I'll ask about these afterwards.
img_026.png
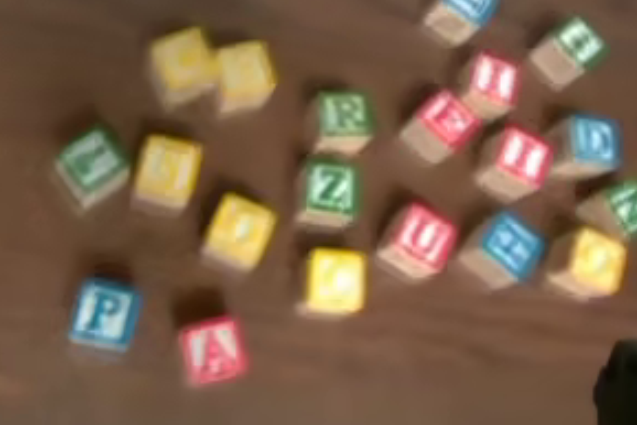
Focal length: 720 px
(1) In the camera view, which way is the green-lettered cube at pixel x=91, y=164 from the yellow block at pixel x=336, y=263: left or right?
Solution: Left.
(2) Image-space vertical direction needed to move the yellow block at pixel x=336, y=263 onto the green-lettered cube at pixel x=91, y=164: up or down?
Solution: Up.
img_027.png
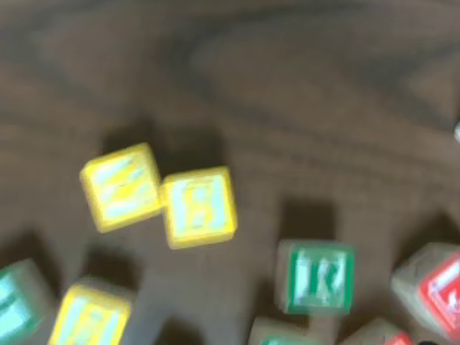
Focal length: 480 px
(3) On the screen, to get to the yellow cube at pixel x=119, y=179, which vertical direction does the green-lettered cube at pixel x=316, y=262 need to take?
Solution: Up.
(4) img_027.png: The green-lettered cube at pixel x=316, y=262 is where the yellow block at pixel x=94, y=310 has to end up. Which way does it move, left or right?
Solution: Right.
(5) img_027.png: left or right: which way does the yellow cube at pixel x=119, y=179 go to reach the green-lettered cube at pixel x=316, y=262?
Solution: Right.
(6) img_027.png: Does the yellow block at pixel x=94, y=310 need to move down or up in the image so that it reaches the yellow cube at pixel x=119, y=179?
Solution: Up.
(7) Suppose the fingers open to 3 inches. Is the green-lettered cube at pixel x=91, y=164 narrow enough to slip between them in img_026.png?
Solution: Yes.
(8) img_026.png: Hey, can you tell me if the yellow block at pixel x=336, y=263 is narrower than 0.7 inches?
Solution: No.
